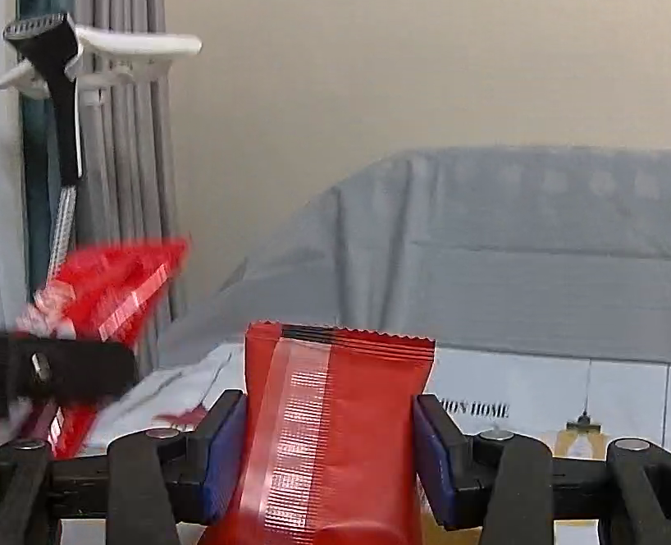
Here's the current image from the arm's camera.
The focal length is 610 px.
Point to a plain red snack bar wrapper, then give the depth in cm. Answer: (327, 441), 13 centimetres
